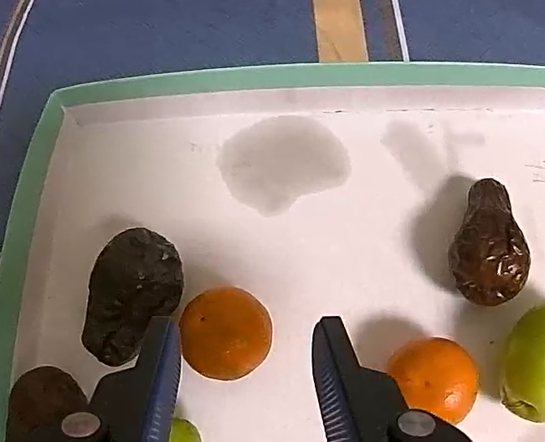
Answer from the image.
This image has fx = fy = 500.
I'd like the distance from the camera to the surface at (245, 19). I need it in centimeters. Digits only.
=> 26.3
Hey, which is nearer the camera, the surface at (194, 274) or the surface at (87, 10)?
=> surface at (194, 274)
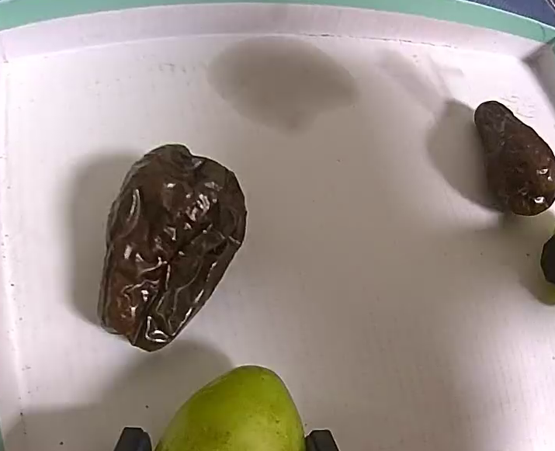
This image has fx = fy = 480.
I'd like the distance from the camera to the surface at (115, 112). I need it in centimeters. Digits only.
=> 16.1
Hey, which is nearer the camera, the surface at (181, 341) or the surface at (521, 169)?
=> surface at (181, 341)
